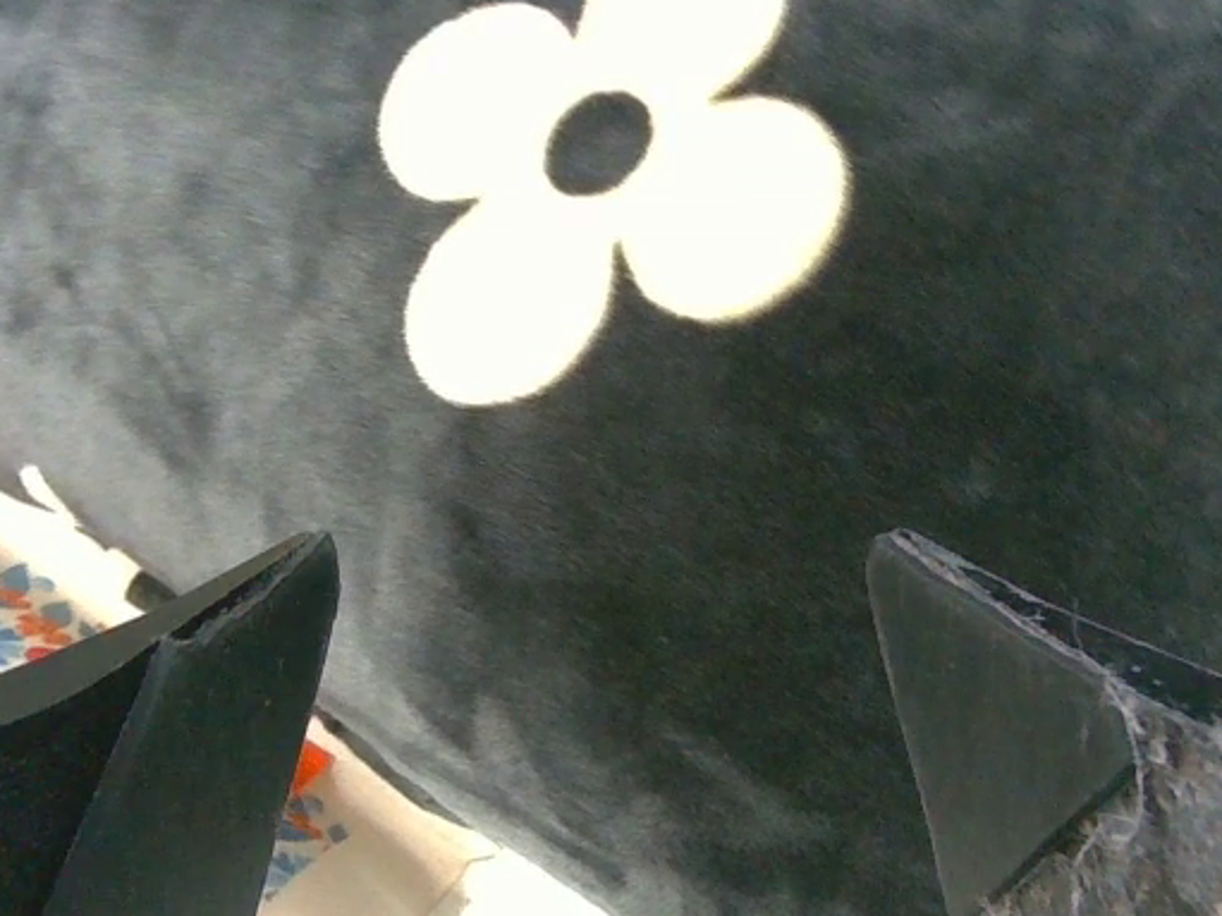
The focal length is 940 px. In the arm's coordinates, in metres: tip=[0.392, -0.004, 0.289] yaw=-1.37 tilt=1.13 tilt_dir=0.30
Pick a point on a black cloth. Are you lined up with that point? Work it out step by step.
Black cloth: pixel (1070, 357)
Spot straight below the gripper: (659, 573)
Offset right in the picture ≈ 0.082 m
Offset up in the picture ≈ 0.038 m
Picture right, in the arm's axes = (cos(yaw), sin(yaw)) = (cos(-1.37), sin(-1.37)) = (0.199, -0.980)
Picture up, in the arm's axes = (-sin(yaw), cos(yaw)) = (0.980, 0.199)
Move = offset right × picture right + offset up × picture up = 0.082 × (0.199, -0.980) + 0.038 × (0.980, 0.199) = (0.054, -0.073) m
Goal = tip + move = (0.392, -0.004) + (0.054, -0.073) = (0.446, -0.077) m
Length of the move = √(0.054² + (-0.073)²) = 0.091 m
Lined up (within 0.02 m)? 0.091 ≥ 0.02, so no
